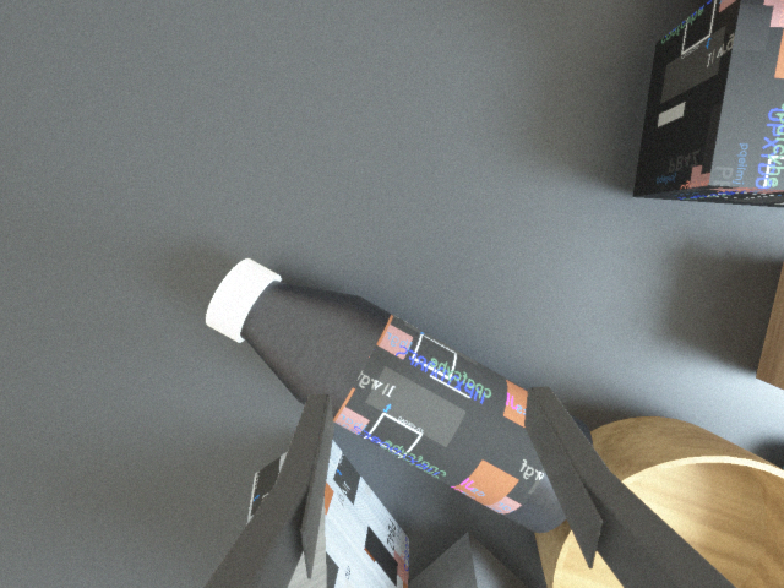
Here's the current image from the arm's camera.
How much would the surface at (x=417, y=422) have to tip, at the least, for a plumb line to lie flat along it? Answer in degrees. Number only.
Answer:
90
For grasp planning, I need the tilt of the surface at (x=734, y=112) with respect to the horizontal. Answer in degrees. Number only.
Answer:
0
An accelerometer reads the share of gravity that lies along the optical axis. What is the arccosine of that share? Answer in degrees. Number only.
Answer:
9
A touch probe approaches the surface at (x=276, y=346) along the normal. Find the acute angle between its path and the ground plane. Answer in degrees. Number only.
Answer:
67
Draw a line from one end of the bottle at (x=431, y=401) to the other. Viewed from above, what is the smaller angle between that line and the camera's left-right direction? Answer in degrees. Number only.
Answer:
29
